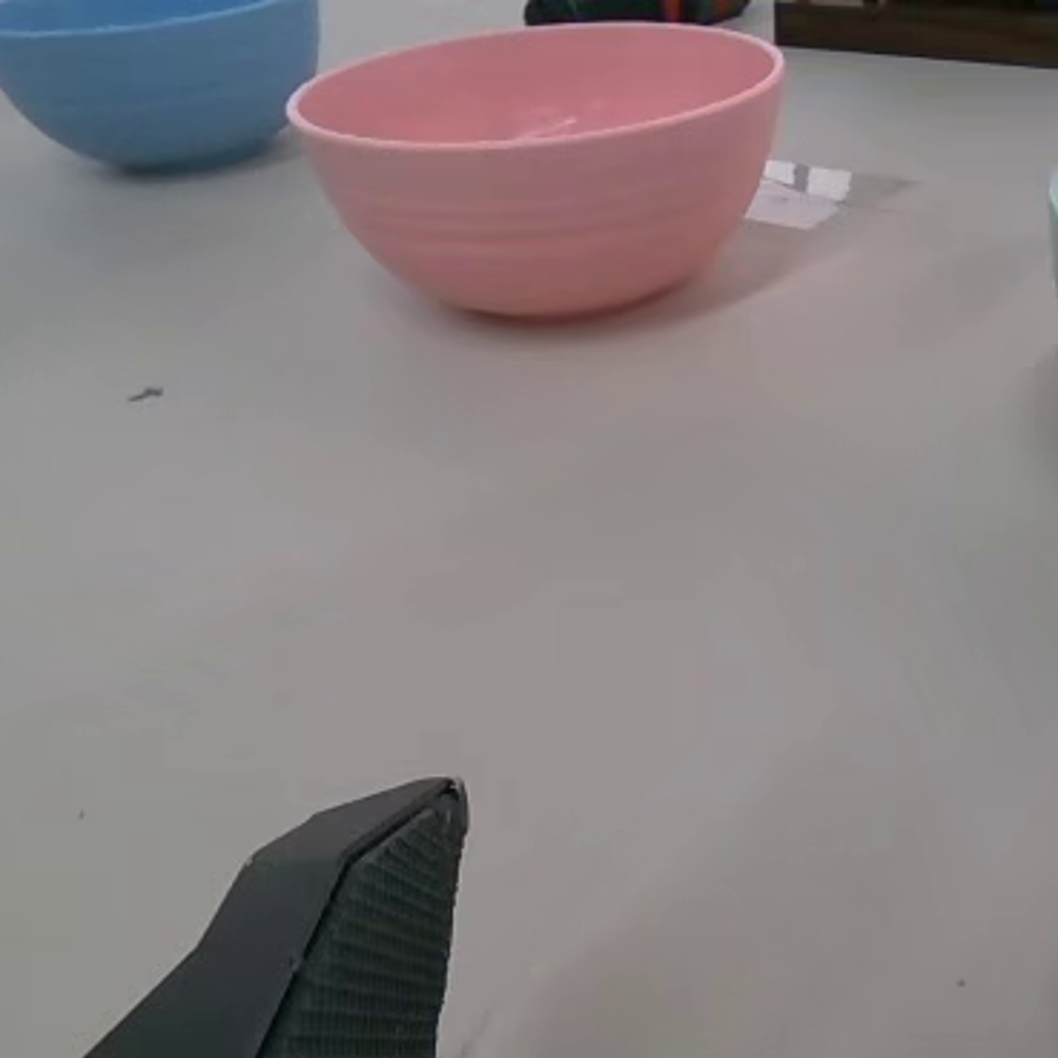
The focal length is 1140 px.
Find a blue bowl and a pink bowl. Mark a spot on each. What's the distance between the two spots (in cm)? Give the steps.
Blue bowl: pixel (136, 84), depth ~ 40.6 cm
Pink bowl: pixel (557, 170), depth ~ 25.2 cm
Difference in the image plane ~ 20.1 cm
Depth difference = 40.6 - 25.2 = 15.4 cm
Distance = sqrt(difference in the image plane**2 + depth difference**2) = sqrt(20.1**2 + 15.4**2) = 25.3 cm
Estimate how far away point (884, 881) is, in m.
0.155
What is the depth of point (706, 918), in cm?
15.2
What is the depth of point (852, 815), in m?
0.166
